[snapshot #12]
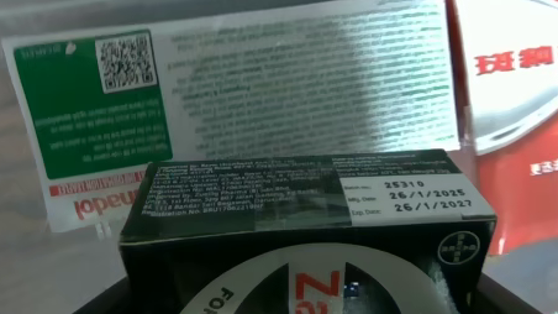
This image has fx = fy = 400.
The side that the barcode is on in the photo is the left.
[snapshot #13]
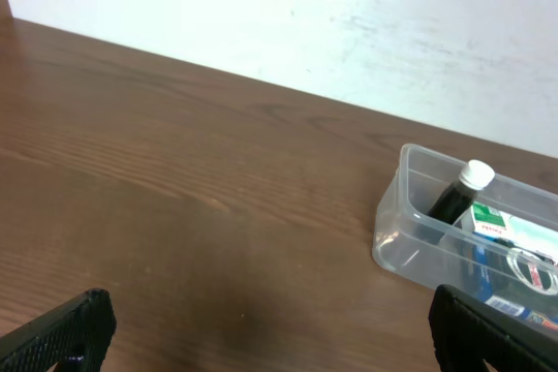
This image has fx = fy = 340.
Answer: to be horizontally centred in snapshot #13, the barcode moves left.
